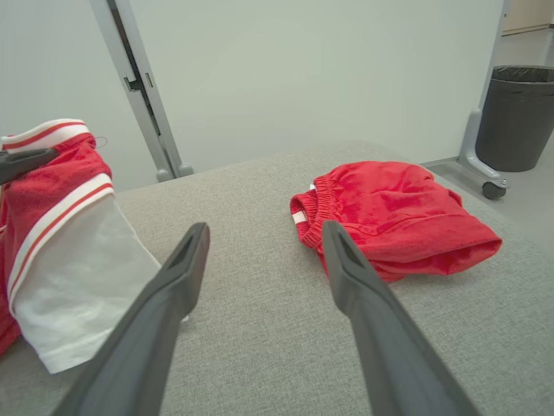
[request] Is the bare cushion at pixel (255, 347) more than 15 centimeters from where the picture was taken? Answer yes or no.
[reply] Yes
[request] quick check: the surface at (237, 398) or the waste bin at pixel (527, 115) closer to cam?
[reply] It's the surface at (237, 398).
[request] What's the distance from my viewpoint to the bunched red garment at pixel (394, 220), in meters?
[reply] Looks like 0.270 meters.
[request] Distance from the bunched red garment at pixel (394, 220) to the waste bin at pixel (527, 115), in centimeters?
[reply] Roughly 103.4 centimeters.
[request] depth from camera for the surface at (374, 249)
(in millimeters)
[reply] Maybe 252 millimeters.
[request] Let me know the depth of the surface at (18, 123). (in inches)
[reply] The surface at (18, 123) sits about 26.2 inches away.
